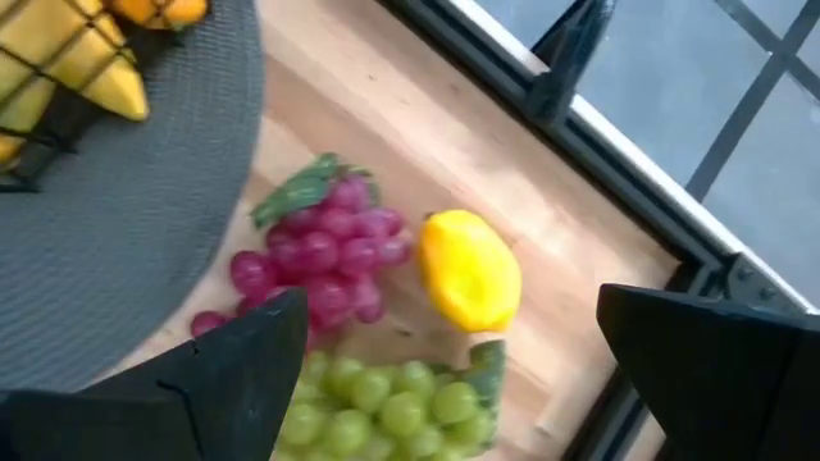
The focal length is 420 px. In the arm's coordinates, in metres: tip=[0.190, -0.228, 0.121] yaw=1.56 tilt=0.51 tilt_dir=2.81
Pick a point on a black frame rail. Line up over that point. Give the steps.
Black frame rail: at (588, 146)
Spot straight below the gripper: (397, 290)
Error right in the picture ≈ 0.116 m
Error up in the picture ≈ 0.089 m
Picture right, in the arm's axes = (cos(yaw), sin(yaw)) = (cos(1.56), sin(1.56)) = (0.011, 1.000)
Picture up, in the arm's axes = (-sin(yaw), cos(yaw)) = (-1.000, 0.011)
Move = error right × picture right + error up × picture up = 0.116 × (0.011, 1.000) + 0.089 × (-1.000, 0.011) = (-0.088, 0.117) m
Target = tip + move = (0.190, -0.228) + (-0.088, 0.117) = (0.102, -0.111) m
Distance to move = √((-0.088)² + 0.117²) = 0.146 m
Already lined up (within 0.02 m)? 0.146 ≥ 0.02, so no
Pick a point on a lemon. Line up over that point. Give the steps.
Lemon: at (473, 268)
Spot straight below the gripper: (397, 290)
Error right in the picture ≈ 0.033 m
Error up in the picture ≈ 0.012 m
Picture right, in the arm's axes = (cos(yaw), sin(yaw)) = (cos(1.56), sin(1.56)) = (0.011, 1.000)
Picture up, in the arm's axes = (-sin(yaw), cos(yaw)) = (-1.000, 0.011)
Move = error right × picture right + error up × picture up = 0.033 × (0.011, 1.000) + 0.012 × (-1.000, 0.011) = (-0.012, 0.033) m
Target = tip + move = (0.190, -0.228) + (-0.012, 0.033) = (0.178, -0.195) m
Distance to move = √((-0.012)² + 0.033²) = 0.035 m
Already lined up (within 0.02 m)? 0.035 ≥ 0.02, so no
